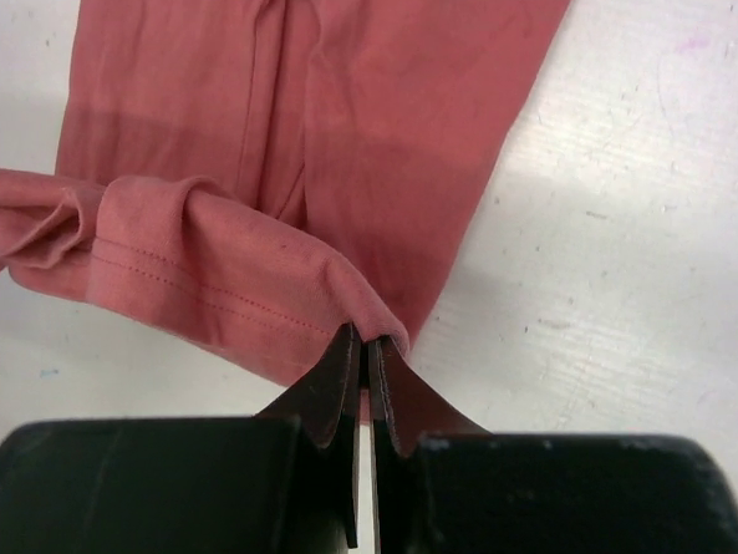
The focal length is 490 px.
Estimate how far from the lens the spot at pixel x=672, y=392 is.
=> 24.5 cm
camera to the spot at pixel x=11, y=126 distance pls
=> 29.4 cm
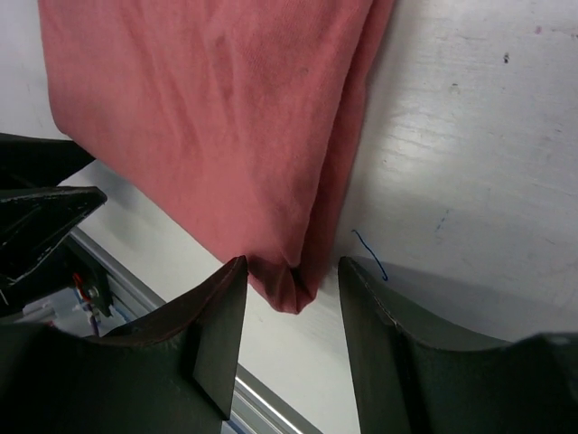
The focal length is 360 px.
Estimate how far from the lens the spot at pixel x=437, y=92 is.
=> 10.3 cm
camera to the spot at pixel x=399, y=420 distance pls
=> 7.0 cm
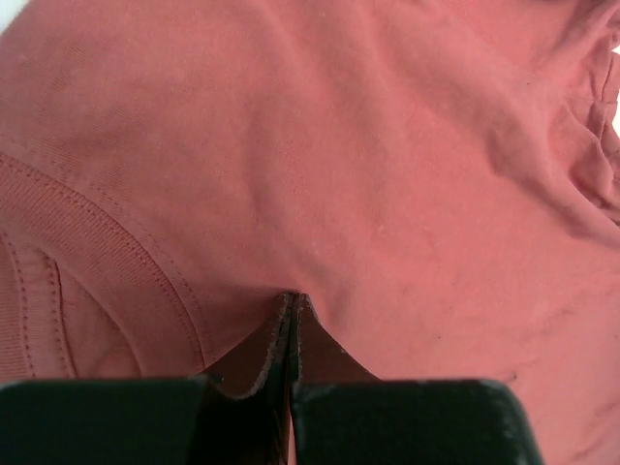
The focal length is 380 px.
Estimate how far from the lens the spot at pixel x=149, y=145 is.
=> 12.4 cm
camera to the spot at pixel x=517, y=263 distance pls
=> 21.0 cm
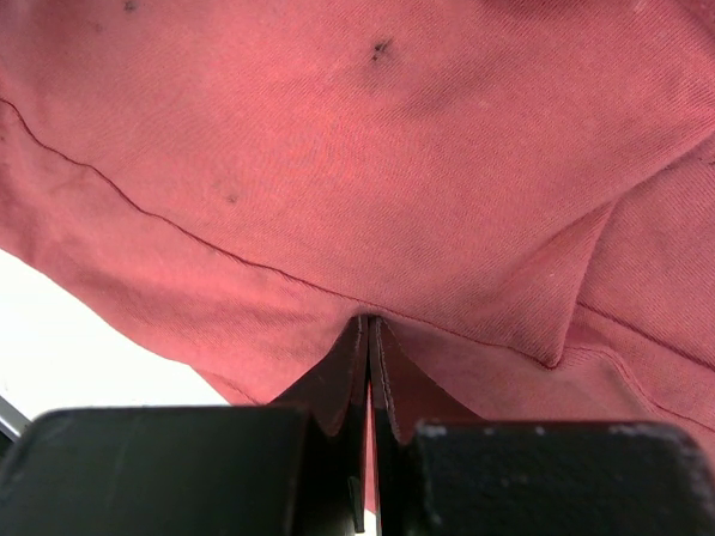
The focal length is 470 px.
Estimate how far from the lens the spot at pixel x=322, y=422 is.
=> 7.1 cm
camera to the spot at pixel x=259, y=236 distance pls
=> 14.5 cm
